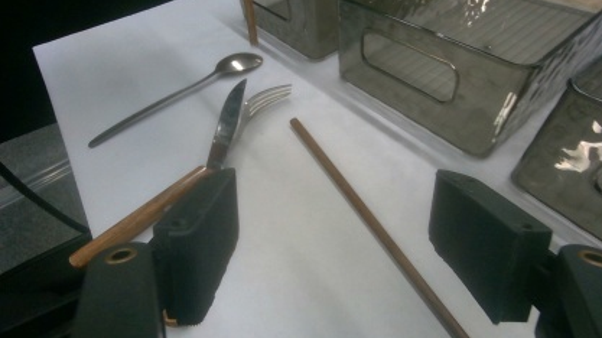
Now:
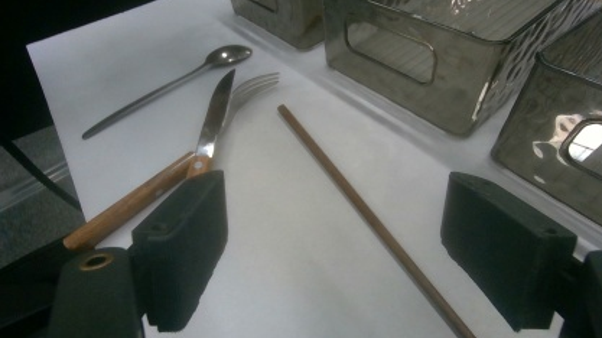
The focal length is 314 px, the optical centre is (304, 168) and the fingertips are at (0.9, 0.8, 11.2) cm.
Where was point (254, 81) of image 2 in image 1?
[267, 93]
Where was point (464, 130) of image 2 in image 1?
[482, 151]
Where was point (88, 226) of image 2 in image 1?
[95, 243]
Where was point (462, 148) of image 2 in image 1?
[481, 169]
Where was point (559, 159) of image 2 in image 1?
[584, 186]
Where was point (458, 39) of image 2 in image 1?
[483, 61]
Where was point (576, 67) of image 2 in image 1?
out of view
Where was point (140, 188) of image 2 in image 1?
[149, 204]
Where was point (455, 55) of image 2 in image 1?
[479, 76]
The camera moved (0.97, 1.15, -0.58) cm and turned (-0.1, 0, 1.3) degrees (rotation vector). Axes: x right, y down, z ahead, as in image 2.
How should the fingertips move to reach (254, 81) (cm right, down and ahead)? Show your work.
In image 1: (267, 93)
Lens distortion: small
With the camera's turn undone = (267, 93) rotated by (0.1, 0, -1.3) degrees = (265, 93)
Shift in y = 93 - 81 = 12 px
Pixels from centre = 93 - 168 = -75 px
Depth = (focal length × move down - pixels from centre × move ahead) / shift = (314 × 1.15 - (-75) × (-0.58)) / 12 = (361.1 - 43.5) / 12 = 317.6 / 12 = 26.5 cm
Right of the camera = (x - centre x) × depth / focal length = (254 - 304) × 26.5 / 314 = -4.2 cm
Down from the camera = (y - centre y) × depth / focal length = (81 - 168) × 26.5 / 314 = -7.3 cm
Offset = (right, down, depth) - fingertips = (-4.2, -7.3, 26.5) - (0.9, 0.8, 11.2) = (-5.1, -8.1, 15.3) cm
Is that point where the fingertips would close? no
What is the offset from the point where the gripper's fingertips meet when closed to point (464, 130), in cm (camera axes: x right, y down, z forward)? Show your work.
In image 1: (482, 151)
Lens distortion: small
With the camera's turn undone = (482, 151) rotated by (0.1, 0, -1.3) degrees = (482, 146)
Shift in x = 482 - 464 = 18 px
Pixels from centre = 482 - 304 = 178 px
Depth = (focal length × move right - pixels from centre × move ahead) / shift = (314 × 0.97 - 178 × (-0.58)) / 18 = (304.58 - (-103.24)) / 18 = 407.82 / 18 = 22.7 cm
Right of the camera = (x - centre x) × depth / focal length = (464 - 304) × 22.7 / 314 = 11.6 cm
Down from the camera = (y - centre y) × depth / focal length = (130 - 168) × 22.7 / 314 = -2.7 cm
Offset = (right, down, depth) - fingertips = (11.6, -2.7, 22.7) - (0.9, 0.8, 11.2) = (10.7, -3.5, 11.5) cm
Is that point where the fingertips would close? no
